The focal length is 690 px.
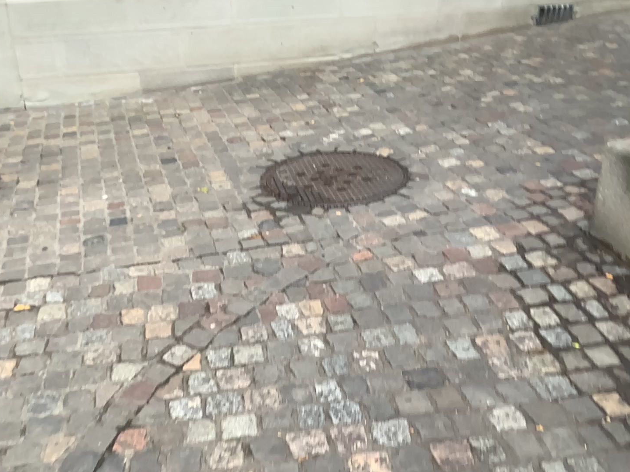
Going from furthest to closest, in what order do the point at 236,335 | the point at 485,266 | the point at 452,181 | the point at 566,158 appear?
the point at 566,158 → the point at 452,181 → the point at 485,266 → the point at 236,335

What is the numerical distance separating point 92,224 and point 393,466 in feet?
6.04

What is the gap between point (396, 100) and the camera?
458cm

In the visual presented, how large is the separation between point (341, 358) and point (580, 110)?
2685mm

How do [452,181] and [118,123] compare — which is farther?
[118,123]

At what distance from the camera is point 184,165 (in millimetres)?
3666

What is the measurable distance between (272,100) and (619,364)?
3136 millimetres

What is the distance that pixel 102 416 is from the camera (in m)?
1.94

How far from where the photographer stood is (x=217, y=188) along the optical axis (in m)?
3.37

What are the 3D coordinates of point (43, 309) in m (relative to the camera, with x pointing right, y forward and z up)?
(-0.97, 2.44, -0.26)

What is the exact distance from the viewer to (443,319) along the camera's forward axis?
237 cm

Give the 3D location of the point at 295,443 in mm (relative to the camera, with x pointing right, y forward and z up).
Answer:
(-52, 1855, -562)

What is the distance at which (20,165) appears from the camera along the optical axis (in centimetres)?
375

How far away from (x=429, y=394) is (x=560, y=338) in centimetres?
54

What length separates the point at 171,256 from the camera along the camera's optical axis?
2.75 metres

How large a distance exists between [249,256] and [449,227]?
851 millimetres

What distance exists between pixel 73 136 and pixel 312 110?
1495mm

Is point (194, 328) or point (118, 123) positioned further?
point (118, 123)

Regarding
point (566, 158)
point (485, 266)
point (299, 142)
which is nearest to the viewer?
point (485, 266)

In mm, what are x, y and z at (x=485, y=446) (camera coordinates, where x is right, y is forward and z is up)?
(454, 1846, -562)

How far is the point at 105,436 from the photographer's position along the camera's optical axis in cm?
187

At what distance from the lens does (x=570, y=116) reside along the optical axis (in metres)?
4.06

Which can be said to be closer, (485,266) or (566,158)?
(485,266)
